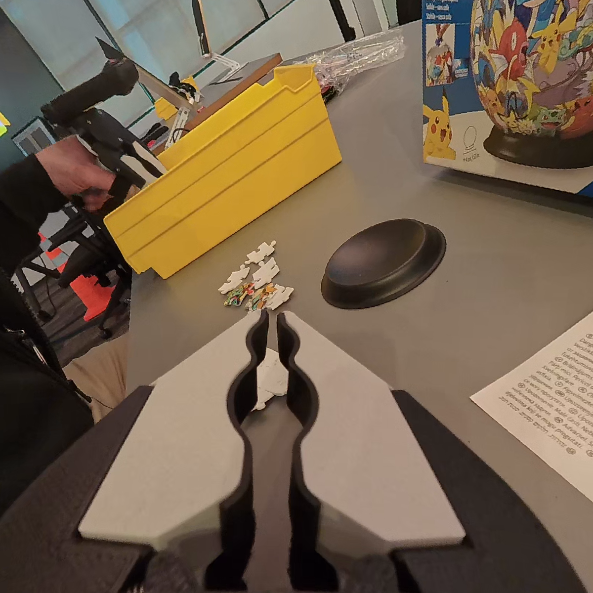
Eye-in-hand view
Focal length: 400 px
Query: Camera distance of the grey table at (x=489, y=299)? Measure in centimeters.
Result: That's 22.3 centimeters.
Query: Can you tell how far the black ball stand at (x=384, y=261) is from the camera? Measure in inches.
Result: It's roughly 10.9 inches from the lens.
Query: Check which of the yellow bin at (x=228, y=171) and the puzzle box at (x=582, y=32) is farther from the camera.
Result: the yellow bin
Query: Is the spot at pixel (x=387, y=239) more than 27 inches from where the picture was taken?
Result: No.
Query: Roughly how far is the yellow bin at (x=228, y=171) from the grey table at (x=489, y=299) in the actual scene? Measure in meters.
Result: Straight line: 0.343 meters.
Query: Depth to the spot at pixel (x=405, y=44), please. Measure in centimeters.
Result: Approximately 80.9 centimeters.
